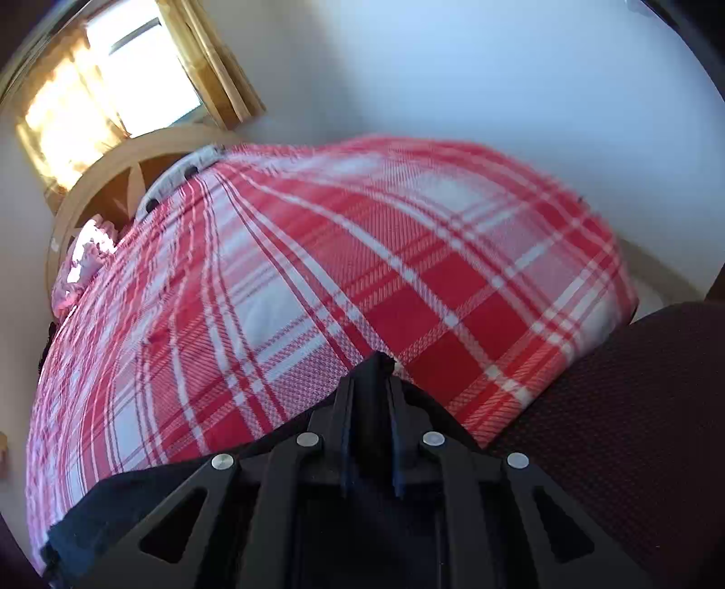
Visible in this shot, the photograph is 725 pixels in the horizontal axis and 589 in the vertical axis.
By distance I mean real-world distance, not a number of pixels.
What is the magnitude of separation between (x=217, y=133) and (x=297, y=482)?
184.7 centimetres

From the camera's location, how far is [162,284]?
1.142 ft

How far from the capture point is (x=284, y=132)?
4.912 feet

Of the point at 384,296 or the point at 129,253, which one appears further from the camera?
the point at 129,253

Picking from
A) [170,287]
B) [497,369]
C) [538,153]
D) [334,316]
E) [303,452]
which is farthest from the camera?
[538,153]

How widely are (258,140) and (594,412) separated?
1.925 metres

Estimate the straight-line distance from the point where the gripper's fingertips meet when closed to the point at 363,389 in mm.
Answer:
24

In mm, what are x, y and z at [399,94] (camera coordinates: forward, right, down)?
(1068, 166, -1073)

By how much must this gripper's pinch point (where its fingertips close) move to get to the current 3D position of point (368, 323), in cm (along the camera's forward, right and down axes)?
(1.7, 0.0, -3.0)

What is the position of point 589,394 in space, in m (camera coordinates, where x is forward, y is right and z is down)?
(0.101, 0.110, 0.041)

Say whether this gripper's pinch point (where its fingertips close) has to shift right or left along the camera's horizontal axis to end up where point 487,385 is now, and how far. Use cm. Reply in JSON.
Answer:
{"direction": "right", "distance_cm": 5.8}

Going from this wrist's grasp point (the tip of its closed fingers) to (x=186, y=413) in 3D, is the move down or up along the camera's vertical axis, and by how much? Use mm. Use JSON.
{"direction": "down", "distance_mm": 26}

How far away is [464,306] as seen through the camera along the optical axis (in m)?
0.145

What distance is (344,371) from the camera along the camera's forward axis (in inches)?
5.35

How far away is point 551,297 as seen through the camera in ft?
0.458

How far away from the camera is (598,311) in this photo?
0.129 m

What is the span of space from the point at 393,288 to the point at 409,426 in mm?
87

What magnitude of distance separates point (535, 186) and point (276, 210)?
262mm

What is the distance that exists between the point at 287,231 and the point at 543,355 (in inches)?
8.11

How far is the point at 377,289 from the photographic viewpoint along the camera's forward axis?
0.511 feet

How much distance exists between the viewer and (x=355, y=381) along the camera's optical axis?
0.361 ft

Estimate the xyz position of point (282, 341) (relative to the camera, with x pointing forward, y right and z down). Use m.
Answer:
(0.150, -0.046, 0.016)

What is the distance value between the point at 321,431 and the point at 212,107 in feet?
6.042

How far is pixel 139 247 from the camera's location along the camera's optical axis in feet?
2.102

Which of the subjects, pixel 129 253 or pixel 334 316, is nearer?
pixel 334 316

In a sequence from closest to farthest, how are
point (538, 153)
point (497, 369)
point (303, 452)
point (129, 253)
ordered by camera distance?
point (303, 452) < point (497, 369) < point (129, 253) < point (538, 153)

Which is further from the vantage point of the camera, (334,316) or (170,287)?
(170,287)
